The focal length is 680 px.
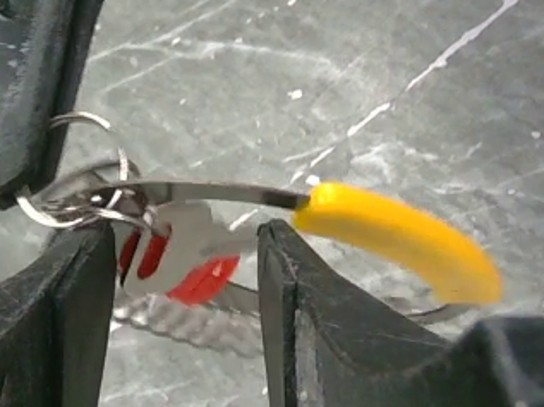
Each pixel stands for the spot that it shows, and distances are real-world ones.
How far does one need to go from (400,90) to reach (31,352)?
34.5 cm

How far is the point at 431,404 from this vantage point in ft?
0.150

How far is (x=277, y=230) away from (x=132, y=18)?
37.4 centimetres

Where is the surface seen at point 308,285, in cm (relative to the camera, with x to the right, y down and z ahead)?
(0.5, 1.2, 10.2)

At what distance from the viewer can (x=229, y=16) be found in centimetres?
44.8

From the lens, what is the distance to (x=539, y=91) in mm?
380

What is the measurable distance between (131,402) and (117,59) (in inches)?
8.97

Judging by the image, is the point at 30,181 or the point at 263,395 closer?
the point at 30,181

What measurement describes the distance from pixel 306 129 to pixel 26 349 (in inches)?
13.16

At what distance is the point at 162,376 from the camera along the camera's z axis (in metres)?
0.376

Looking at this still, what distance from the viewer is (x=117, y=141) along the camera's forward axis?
0.412 meters

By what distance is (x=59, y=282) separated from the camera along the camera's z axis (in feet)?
0.339

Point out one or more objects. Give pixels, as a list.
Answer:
- yellow tag [395,239]
- red key [208,280]

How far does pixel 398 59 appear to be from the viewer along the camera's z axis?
1.334 ft

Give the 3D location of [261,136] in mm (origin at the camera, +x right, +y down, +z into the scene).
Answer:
(-7, -41, 411)

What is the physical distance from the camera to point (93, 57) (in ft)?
1.524

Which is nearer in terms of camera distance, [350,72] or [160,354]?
[160,354]

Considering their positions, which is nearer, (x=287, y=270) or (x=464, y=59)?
(x=287, y=270)
